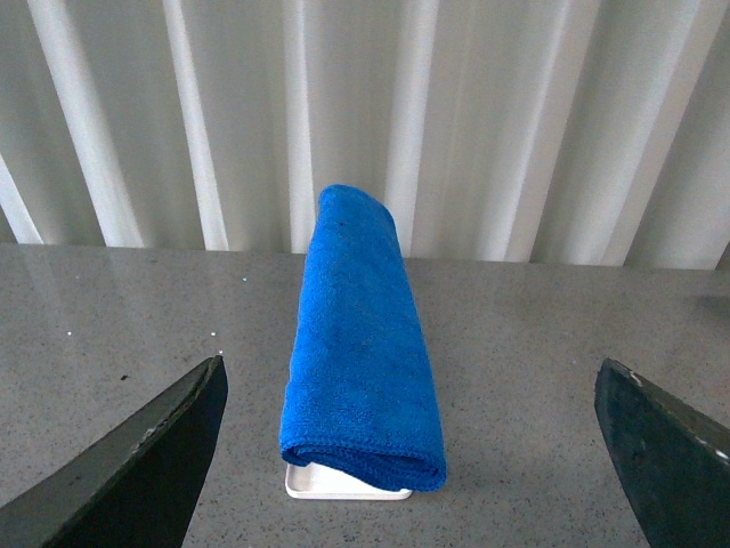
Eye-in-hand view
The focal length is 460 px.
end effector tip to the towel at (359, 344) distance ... 23.0 cm.
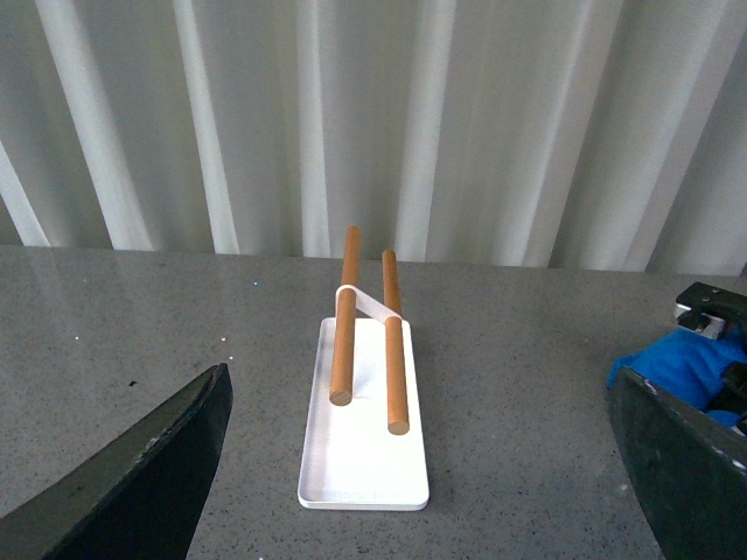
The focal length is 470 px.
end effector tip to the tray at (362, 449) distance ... 34.1 cm.
